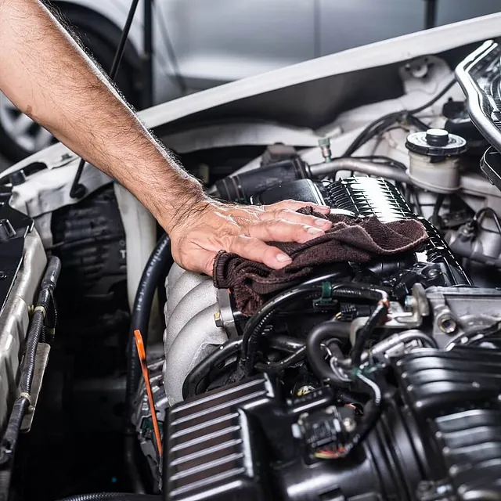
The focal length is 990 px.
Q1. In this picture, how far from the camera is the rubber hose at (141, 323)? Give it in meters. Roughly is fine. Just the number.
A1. 1.2

